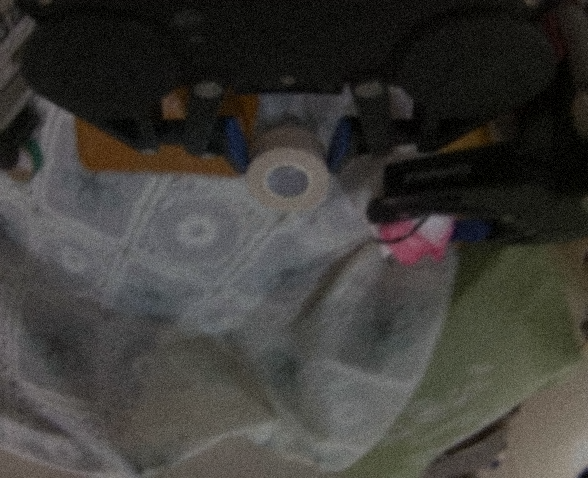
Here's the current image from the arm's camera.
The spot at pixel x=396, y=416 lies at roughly 27.2 cm from the camera.
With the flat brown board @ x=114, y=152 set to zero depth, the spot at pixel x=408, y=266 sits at 10.5 cm.
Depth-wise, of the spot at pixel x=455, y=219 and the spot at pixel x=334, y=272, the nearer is the spot at pixel x=455, y=219.
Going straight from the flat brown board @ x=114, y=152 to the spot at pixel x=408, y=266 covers 31.3 cm.
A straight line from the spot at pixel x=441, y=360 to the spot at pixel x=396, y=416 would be 9.9 cm long.
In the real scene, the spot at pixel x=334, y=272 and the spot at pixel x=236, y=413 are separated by 22.6 cm, point to point.
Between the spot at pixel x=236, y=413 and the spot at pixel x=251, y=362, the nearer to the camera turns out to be the spot at pixel x=236, y=413.
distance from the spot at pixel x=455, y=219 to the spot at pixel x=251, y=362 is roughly 34.1 cm
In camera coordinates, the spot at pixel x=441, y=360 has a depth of 24.8 cm.
